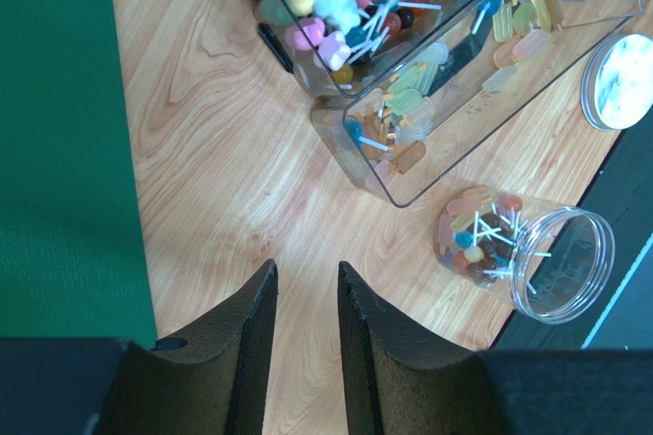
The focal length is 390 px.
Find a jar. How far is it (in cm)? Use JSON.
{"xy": [525, 245], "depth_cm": 26.2}
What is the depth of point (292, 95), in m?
0.28
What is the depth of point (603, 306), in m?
0.44
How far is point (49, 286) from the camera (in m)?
0.25
